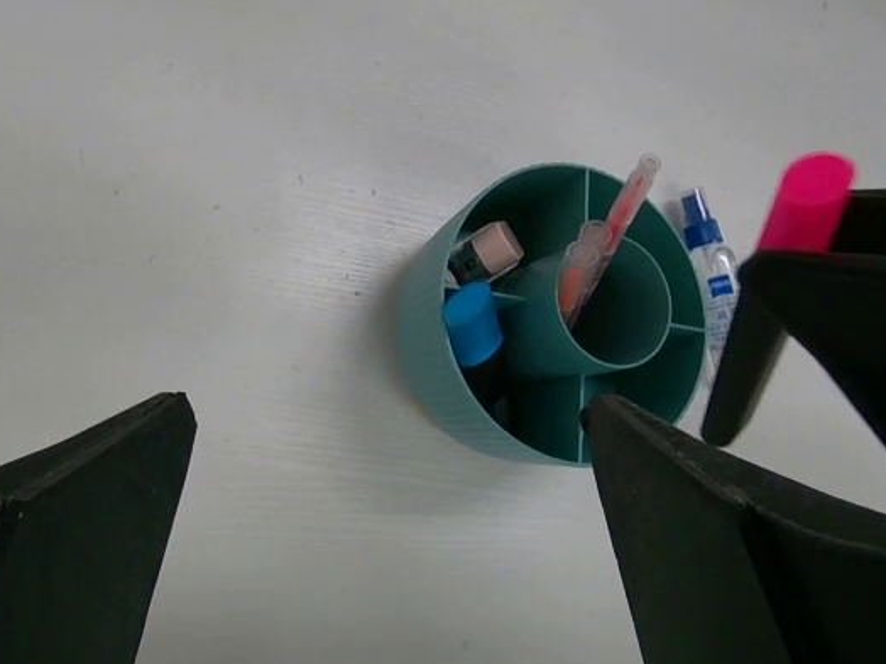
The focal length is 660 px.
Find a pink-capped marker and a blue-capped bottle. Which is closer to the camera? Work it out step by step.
Pink-capped marker: pixel (817, 183), depth: about 16.1 cm
Blue-capped bottle: pixel (716, 262), depth: about 43.8 cm
Comparison: 16.1 < 43.8
Closer: pink-capped marker
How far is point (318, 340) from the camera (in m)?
0.366
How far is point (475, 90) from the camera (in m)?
0.429
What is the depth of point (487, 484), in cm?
38.6
